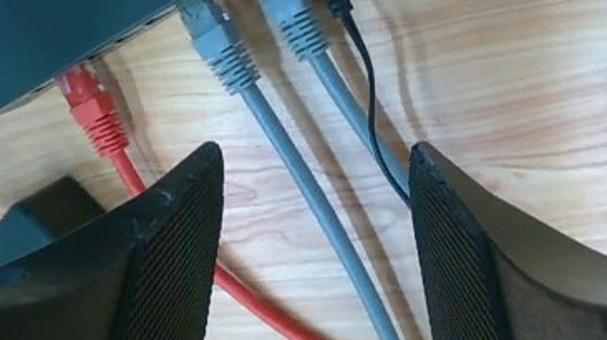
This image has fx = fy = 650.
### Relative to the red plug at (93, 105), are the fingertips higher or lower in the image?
Lower

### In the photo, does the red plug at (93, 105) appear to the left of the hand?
Yes

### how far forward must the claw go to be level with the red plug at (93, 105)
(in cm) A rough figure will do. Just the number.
6

